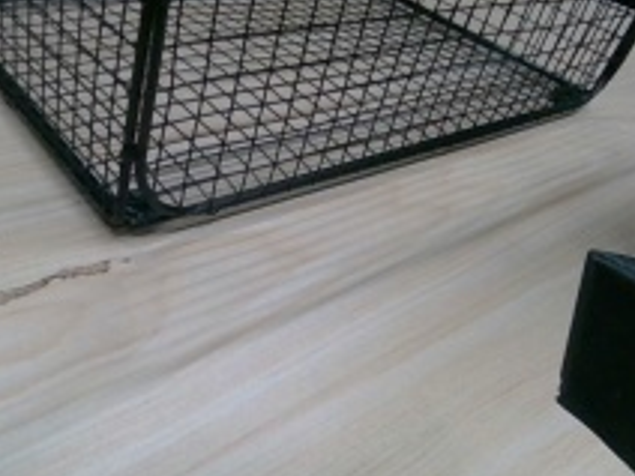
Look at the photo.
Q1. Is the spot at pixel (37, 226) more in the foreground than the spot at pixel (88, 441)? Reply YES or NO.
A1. NO.

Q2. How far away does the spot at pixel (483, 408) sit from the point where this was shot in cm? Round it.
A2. 21 centimetres.

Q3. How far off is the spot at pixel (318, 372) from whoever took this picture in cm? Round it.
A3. 20 centimetres.

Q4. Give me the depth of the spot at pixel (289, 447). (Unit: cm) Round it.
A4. 17 centimetres.

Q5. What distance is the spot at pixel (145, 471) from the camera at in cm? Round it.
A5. 16 centimetres.

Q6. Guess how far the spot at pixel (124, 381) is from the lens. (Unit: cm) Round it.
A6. 17 centimetres.

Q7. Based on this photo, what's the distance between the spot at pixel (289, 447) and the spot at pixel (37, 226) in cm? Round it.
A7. 11 centimetres.

